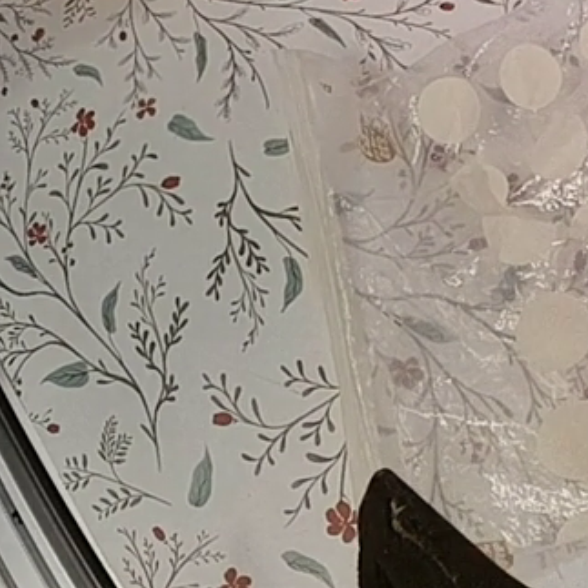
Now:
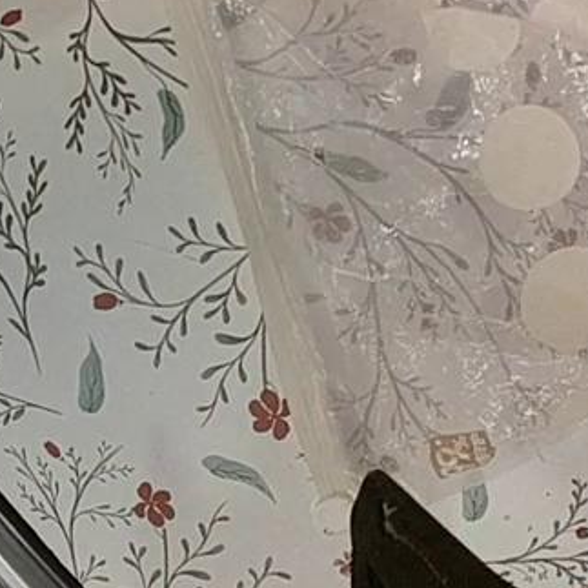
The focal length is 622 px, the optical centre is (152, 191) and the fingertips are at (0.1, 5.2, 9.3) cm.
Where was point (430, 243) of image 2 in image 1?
[484, 394]
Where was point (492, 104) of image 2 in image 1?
[530, 290]
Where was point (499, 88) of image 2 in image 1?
[538, 277]
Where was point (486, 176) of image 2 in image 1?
[521, 345]
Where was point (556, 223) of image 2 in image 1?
[587, 382]
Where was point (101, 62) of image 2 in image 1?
[241, 229]
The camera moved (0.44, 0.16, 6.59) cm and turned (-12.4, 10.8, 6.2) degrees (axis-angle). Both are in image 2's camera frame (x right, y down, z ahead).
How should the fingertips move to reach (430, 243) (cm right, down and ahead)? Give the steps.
In image 1: (484, 394)
Lens distortion: too large to triangulate
Estimated depth ≈ 20.2 cm
Right of the camera ≈ 9.7 cm
Down from the camera ≈ 1.8 cm
Offset = (right, down, depth) - fingertips = (9.7, 1.8, 20.2) - (0.1, 5.2, 9.3) = (9.6, -3.4, 10.9) cm
Between the fingers? no
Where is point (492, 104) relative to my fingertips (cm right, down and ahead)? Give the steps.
In image 1: (530, 290)
Lens distortion: too large to triangulate
Estimated depth ≈ 15.2 cm
Right of the camera ≈ 9.3 cm
Down from the camera ≈ -2.4 cm
Offset = (right, down, depth) - fingertips = (9.3, -2.4, 15.2) - (0.1, 5.2, 9.3) = (9.2, -7.6, 5.9) cm
Between the fingers? no
